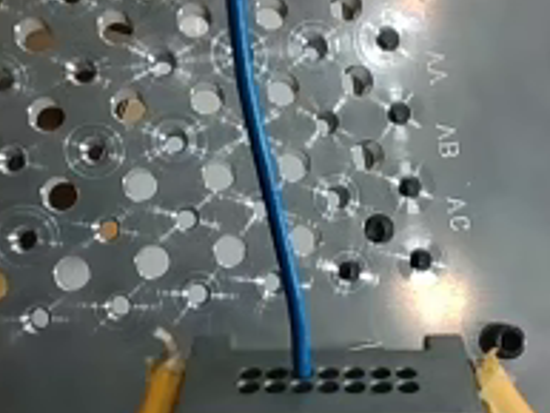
At which pixel can you see a black multi-hole connector, and how far away, in cm?

329,397, 11.4 centimetres

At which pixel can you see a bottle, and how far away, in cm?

The camera can't see the bottle from here.

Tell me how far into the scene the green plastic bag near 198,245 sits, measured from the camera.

I don't see any green plastic bag in this image.

